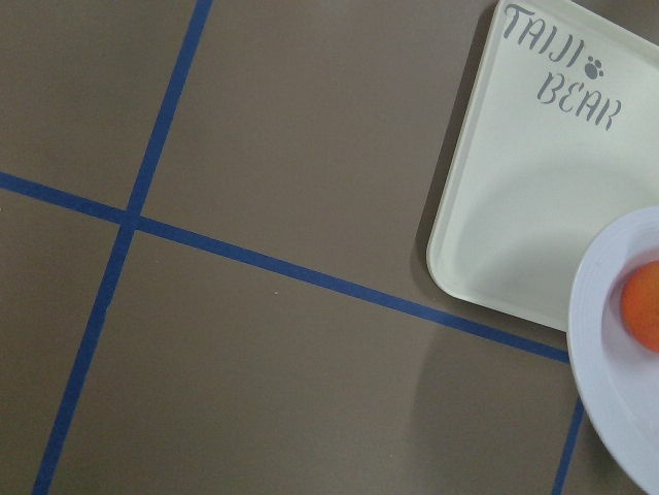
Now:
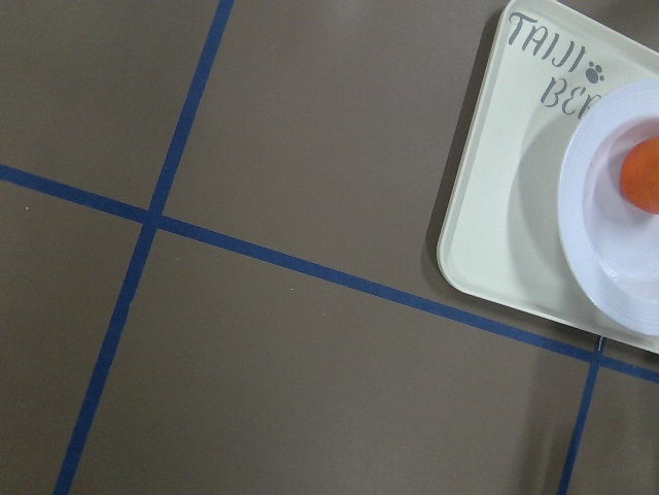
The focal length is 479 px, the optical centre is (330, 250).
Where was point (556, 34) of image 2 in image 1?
[554, 27]
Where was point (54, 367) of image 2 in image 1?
[28, 372]
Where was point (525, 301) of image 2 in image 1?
[518, 305]
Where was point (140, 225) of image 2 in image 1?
[117, 226]
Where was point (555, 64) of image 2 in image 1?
[552, 59]
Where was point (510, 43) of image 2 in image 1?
[505, 37]
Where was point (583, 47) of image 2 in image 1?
[582, 41]
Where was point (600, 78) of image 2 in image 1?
[600, 74]
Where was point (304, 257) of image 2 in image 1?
[288, 259]
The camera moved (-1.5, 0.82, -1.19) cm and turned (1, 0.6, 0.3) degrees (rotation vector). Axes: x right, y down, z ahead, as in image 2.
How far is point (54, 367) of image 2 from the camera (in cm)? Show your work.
In image 1: (28, 372)
Lens distortion: small
Without the rotation = (28, 372) rotated by (-1, -0.6, -0.3) degrees = (20, 383)
Shift in x = 20 − 54 = -34 px
Pixels from centre = 20 − 330 = -310 px
Depth = (focal length × move right − pixels from centre × move ahead) ÷ shift = (479 × (-1.5) − (-310) × (-1.19)) ÷ (-34) = (-718.5 − 368.9) ÷ (-34) = -1087.4 ÷ (-34) = 32.0 cm
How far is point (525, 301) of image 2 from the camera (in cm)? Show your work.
In image 1: (518, 305)
Lens distortion: small
Without the rotation = (518, 305) rotated by (-1, -0.6, -0.3) degrees = (513, 312)
Shift in x = 513 − 525 = -12 px
Pixels from centre = 513 − 330 = 183 px
Depth = (focal length × move right − pixels from centre × move ahead) ÷ shift = (479 × (-1.5) − 183 × (-1.19)) ÷ (-12) = (-718.5 − (-217.77)) ÷ (-12) = -500.73 ÷ (-12) = 41.7 cm
